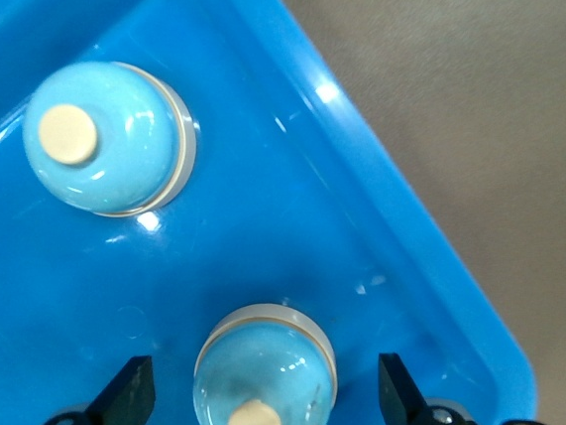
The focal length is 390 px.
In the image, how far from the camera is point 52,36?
158 mm

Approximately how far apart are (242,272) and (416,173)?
9.1 cm

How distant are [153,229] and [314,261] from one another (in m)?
0.08

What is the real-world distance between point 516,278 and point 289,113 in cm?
12.8

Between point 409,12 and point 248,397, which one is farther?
point 409,12

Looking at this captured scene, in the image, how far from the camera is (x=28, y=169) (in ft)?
0.59

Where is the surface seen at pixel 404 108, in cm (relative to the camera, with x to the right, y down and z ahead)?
(5.4, -4.6, 16.8)

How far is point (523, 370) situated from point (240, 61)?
0.17m

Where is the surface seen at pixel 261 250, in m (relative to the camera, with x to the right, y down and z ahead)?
(-0.010, 0.018, 0.177)

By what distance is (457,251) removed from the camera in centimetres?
17.3

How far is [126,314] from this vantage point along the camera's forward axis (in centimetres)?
18.5

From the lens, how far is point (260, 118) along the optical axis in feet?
0.56

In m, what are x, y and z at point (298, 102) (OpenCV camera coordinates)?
(0.006, -0.040, 0.143)

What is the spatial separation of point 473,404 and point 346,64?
0.15 meters

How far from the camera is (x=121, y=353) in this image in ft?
0.62

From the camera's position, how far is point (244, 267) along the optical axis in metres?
0.18

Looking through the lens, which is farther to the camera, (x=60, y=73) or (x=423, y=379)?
(x=423, y=379)

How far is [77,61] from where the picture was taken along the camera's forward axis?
172 millimetres

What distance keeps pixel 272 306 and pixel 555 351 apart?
136 mm

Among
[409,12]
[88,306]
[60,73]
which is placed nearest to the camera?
[60,73]

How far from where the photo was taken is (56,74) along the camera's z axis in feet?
0.46

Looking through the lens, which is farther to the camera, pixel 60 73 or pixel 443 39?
pixel 443 39

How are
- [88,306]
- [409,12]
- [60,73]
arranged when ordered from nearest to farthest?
1. [60,73]
2. [409,12]
3. [88,306]
